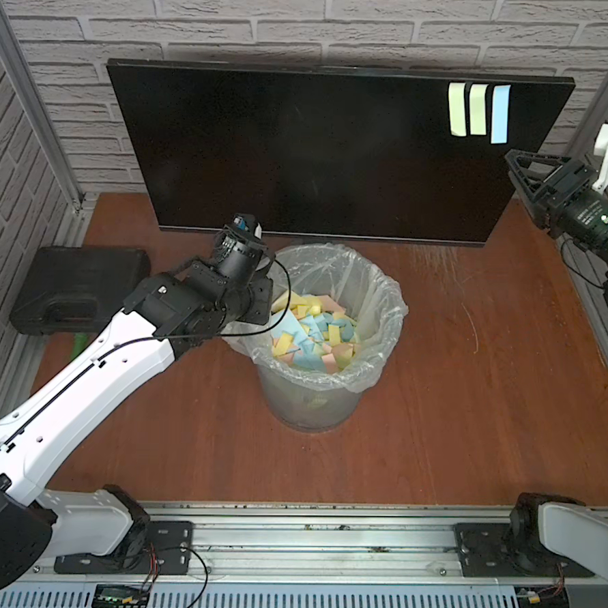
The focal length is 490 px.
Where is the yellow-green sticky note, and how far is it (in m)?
(477, 94), 0.651 m
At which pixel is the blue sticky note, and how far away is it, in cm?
(501, 93), 64.7 cm
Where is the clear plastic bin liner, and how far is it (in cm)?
(333, 324), 90.1 cm
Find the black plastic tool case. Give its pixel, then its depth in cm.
(59, 295), 96.0 cm
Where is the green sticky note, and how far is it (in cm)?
(456, 91), 64.7 cm
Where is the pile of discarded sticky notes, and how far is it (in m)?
(312, 331), 0.855 m
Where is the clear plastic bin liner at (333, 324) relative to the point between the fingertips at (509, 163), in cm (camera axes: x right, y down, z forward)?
-20.6, 25.1, 25.4
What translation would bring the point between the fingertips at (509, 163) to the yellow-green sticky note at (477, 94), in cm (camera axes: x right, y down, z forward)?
-4.0, -9.1, 0.4
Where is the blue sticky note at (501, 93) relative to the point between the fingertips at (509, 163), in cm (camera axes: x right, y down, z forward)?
-1.1, -9.2, 0.0
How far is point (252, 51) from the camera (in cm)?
97.0
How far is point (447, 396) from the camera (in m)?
0.92
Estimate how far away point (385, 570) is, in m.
0.75
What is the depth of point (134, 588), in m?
0.74
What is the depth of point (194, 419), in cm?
88.3
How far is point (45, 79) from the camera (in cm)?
101.3
